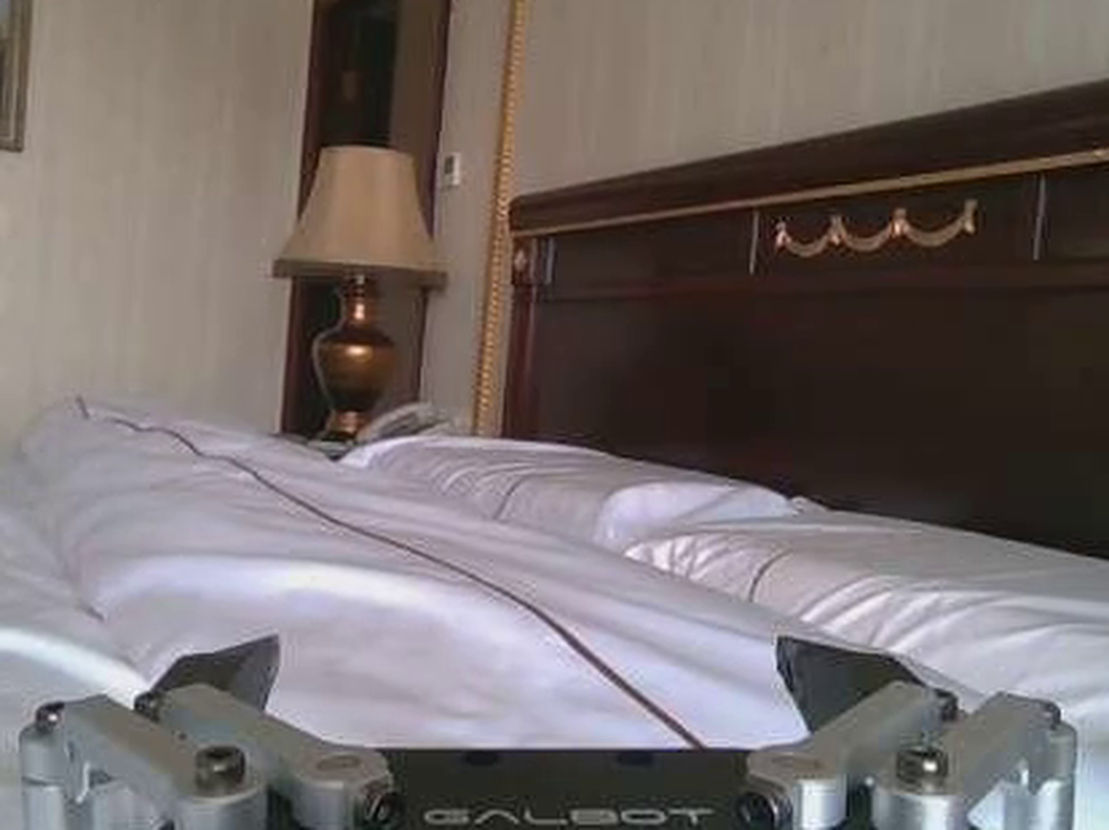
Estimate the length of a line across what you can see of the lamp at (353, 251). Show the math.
True size: about 57.7 cm
Opposite edges: (325, 148), (388, 378)
Apparent size = sqrt((388 - 325)^2 + (378 - 148)^2) = 238 px
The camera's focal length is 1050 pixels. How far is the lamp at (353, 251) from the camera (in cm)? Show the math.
Depth = focal length * true size / apparent size = 1050 * 57.7 / 238 = 254.6 cm
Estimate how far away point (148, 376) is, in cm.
359.5
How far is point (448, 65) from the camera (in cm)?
270.9
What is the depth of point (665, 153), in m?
1.893
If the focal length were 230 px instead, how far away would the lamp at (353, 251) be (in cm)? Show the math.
Depth = focal length * true size / apparent size = 230 * 57.7 / 238 = 55.8 cm
